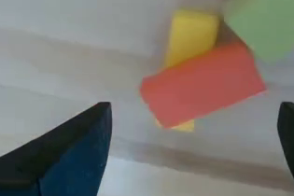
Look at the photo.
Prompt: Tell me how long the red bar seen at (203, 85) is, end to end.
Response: Roughly 6.1 centimeters.

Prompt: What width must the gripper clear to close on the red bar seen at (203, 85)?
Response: Roughly 3.1 centimeters.

